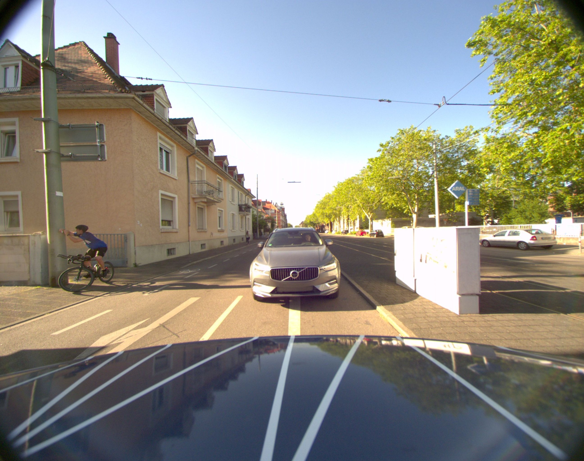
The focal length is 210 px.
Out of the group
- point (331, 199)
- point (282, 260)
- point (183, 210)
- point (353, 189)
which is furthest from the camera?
point (331, 199)

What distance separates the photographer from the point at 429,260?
384 cm

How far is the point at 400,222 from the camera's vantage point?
4359 centimetres

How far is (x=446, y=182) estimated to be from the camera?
2591 cm

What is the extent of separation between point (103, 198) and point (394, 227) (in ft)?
143

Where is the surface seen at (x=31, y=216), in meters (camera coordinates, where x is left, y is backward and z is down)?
(11.80, -9.24, -0.73)

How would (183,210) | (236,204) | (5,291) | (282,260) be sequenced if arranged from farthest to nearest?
(236,204), (183,210), (5,291), (282,260)

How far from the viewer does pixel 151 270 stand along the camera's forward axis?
30.3 ft

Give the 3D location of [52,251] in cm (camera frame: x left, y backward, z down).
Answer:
(681, -581, 53)

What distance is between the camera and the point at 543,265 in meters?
7.61

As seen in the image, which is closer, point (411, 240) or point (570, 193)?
point (411, 240)

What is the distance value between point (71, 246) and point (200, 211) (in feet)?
35.1

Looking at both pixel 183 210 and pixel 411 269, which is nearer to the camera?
pixel 411 269

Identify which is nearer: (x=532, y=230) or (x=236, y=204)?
(x=532, y=230)

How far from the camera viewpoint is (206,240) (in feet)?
55.1

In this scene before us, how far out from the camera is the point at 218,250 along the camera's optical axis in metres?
17.7

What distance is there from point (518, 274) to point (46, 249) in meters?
14.0

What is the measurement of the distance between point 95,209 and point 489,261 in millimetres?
17557

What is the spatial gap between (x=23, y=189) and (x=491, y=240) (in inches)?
1123

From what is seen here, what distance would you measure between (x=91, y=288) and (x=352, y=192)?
139ft

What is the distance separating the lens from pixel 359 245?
1862 centimetres

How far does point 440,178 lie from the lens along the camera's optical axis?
25775 mm

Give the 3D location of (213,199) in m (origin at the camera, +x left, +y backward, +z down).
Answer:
(6.12, -15.68, -2.57)
